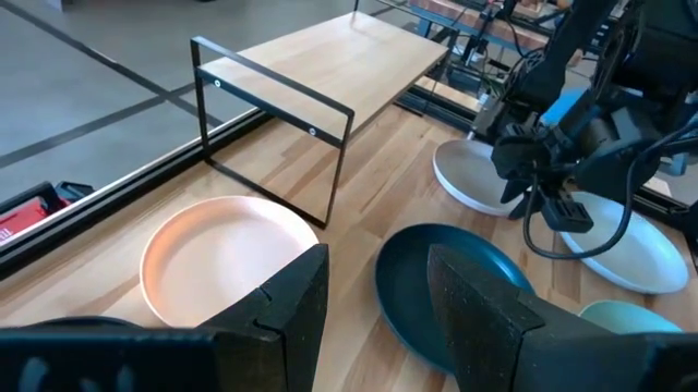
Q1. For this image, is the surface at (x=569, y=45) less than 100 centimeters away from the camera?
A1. Yep.

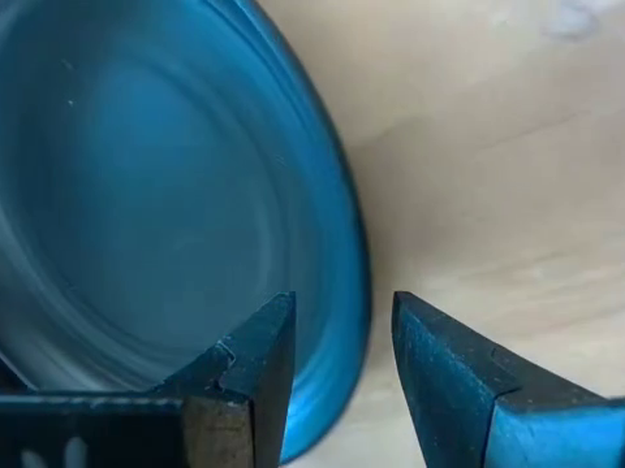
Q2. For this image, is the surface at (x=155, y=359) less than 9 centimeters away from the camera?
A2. Nope.

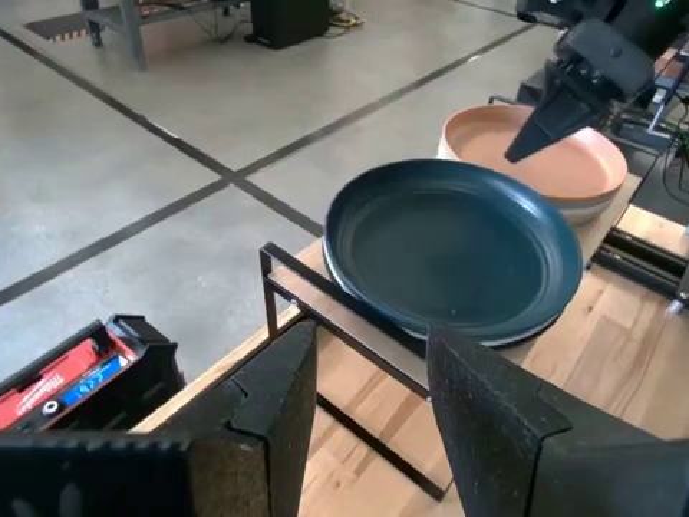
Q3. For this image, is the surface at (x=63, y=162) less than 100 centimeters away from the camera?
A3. Nope.

